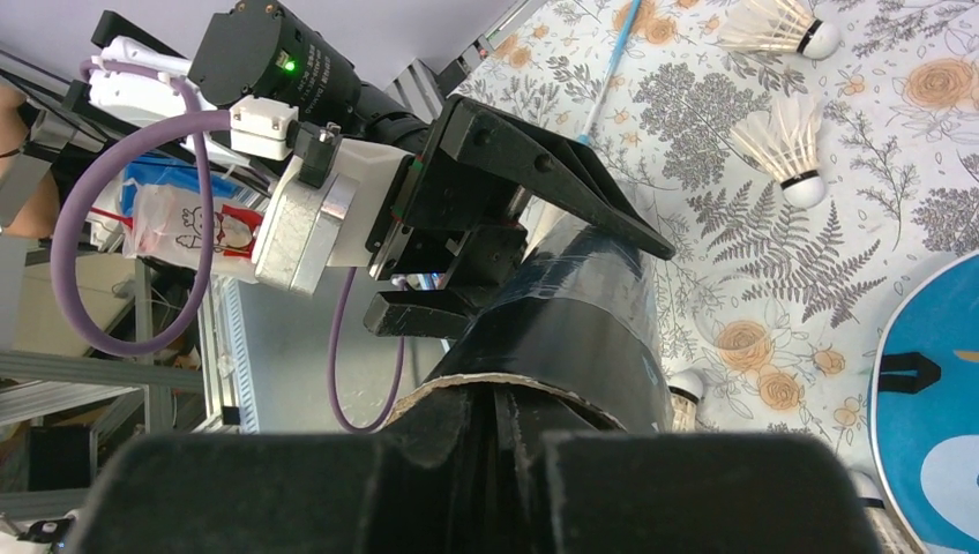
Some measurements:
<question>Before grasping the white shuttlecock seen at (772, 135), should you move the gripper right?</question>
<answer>yes</answer>
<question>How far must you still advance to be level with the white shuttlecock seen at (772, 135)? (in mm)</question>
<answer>243 mm</answer>
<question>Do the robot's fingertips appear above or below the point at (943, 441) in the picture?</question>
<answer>above</answer>
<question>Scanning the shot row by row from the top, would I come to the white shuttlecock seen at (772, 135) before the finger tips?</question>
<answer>yes</answer>
